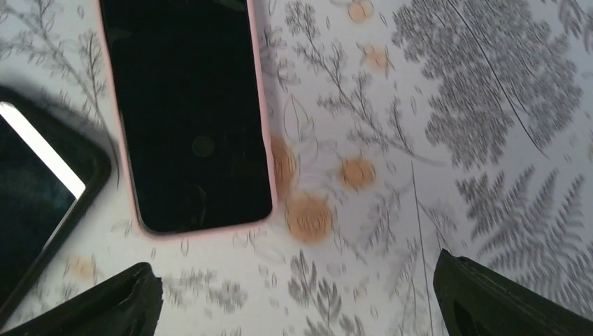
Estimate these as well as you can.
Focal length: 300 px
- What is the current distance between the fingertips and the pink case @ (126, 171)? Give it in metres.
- Close to 0.109m.
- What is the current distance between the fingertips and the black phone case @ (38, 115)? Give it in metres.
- Close to 0.152m.
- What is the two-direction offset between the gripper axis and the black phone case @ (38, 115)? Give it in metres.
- It's 0.132m to the left and 0.033m up.
